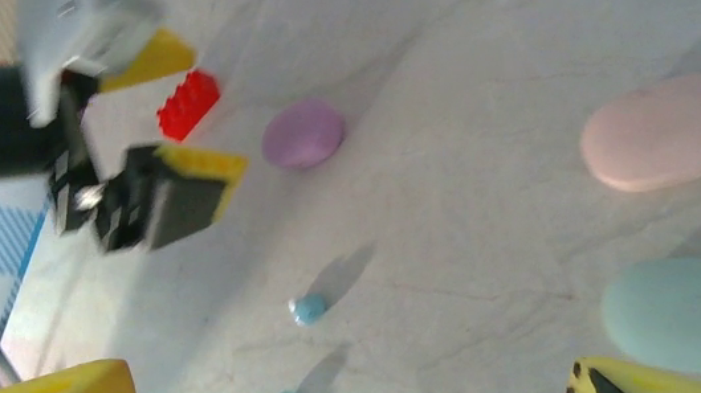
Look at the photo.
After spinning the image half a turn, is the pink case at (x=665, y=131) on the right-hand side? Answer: No
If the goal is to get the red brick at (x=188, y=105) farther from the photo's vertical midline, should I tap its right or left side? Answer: Right
